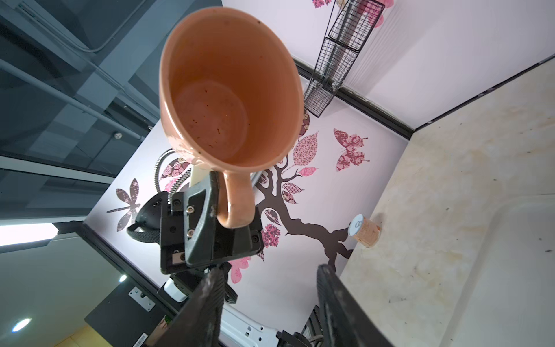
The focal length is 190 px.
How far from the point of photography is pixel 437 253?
1.219ft

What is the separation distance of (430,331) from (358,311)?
390 mm

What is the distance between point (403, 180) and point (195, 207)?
0.68 metres

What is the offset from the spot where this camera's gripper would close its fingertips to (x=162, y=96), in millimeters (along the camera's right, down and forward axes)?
(-51, -81, 0)

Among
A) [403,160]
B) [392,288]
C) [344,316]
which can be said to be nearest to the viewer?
[344,316]

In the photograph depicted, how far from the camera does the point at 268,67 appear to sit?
5.67 inches

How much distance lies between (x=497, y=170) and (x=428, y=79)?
367 mm

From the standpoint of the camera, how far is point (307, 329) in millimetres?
667

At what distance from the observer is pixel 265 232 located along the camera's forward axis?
76.6 cm

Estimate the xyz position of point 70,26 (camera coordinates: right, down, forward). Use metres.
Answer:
(-1.940, -1.264, 1.889)

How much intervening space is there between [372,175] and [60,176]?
2436 millimetres

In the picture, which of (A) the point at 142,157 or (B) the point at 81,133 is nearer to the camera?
(A) the point at 142,157

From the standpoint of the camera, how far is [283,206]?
783 mm

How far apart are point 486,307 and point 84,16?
3096mm

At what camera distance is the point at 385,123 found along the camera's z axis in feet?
2.65

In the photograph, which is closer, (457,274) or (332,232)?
(457,274)

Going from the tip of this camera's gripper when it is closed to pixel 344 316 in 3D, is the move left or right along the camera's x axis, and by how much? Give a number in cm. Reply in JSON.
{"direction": "right", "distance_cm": 2.6}

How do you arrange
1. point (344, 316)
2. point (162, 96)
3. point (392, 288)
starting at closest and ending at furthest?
point (344, 316) < point (162, 96) < point (392, 288)

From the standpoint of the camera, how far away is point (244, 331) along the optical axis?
1.375 ft

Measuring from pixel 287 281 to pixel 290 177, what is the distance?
36.8 cm

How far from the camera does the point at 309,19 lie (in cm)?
66.9

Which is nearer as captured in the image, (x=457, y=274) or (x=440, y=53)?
(x=457, y=274)

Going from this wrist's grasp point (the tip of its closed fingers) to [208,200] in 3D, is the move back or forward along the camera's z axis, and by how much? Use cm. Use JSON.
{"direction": "forward", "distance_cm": 4.5}

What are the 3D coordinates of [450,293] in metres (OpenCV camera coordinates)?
(0.291, 0.193, 0.311)

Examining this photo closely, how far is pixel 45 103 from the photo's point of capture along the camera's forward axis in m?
1.73

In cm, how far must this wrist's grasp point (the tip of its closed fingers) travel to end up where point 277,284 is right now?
73.9

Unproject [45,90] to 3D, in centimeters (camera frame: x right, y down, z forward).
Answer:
(-164.4, -51.2, 142.1)
